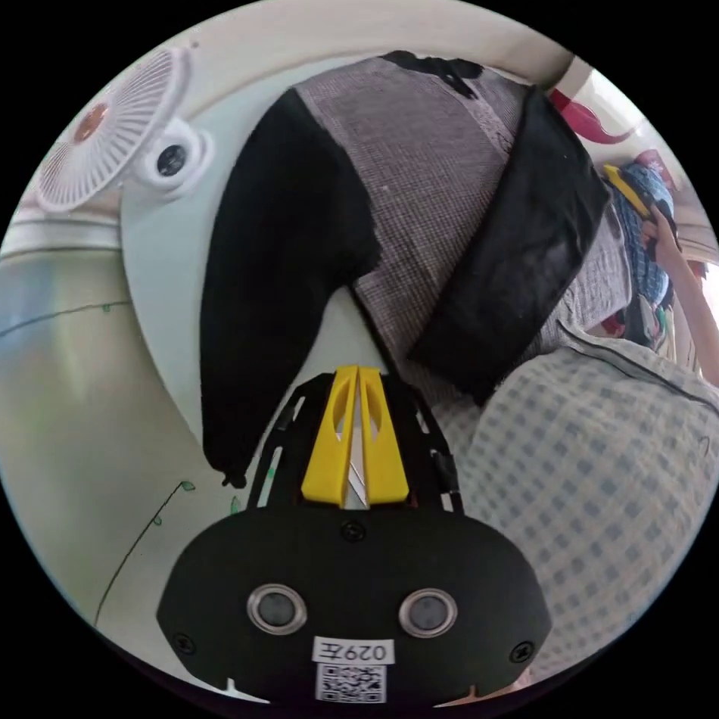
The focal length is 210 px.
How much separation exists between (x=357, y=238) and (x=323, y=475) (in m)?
0.200

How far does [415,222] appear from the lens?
18.4 cm

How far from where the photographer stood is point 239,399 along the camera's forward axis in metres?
0.242

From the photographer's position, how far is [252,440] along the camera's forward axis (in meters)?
0.260

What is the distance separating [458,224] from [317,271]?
15.3 centimetres

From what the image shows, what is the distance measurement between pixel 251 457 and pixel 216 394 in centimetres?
10.7

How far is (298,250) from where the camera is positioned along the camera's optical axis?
0.630 ft

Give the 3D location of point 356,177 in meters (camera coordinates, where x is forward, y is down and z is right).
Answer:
(0.167, -0.182, -0.004)

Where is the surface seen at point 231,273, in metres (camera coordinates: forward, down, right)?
(0.201, -0.096, -0.141)

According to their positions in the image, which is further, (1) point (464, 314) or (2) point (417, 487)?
(1) point (464, 314)

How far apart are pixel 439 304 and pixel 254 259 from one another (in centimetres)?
20.0

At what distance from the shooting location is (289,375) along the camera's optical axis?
0.234 metres

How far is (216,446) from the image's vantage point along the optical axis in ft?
0.872

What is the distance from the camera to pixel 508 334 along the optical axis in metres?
0.208

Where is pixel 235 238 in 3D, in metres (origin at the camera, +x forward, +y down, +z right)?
(0.188, -0.133, -0.135)

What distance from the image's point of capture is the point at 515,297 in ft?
0.648

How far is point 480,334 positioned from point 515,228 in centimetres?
13.4

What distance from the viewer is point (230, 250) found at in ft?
0.633

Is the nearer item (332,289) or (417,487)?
(417,487)

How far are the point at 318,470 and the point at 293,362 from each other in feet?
0.584
